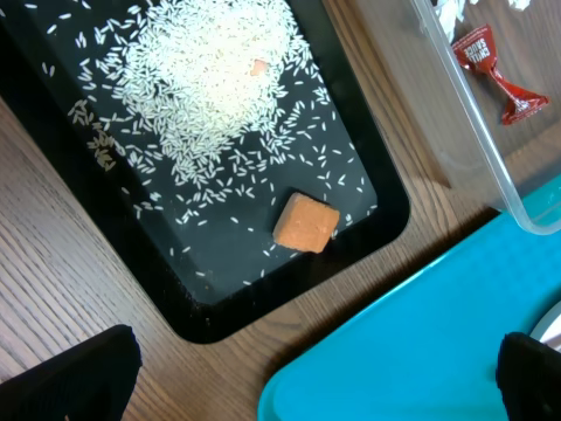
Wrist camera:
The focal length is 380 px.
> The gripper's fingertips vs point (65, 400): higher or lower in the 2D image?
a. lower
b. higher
b
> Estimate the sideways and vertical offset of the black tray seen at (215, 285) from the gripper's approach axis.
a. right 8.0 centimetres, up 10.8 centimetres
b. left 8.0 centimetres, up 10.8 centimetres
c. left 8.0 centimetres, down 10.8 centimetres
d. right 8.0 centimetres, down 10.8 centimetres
c
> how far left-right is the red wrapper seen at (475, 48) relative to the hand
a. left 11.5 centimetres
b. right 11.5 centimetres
b
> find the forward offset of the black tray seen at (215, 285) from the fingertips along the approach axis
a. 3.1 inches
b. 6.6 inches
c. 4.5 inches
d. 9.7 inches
b
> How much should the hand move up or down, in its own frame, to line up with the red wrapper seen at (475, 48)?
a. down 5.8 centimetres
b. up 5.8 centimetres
b
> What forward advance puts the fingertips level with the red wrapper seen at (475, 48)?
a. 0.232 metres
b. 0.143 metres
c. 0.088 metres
a
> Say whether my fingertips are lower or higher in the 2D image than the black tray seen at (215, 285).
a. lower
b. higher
a
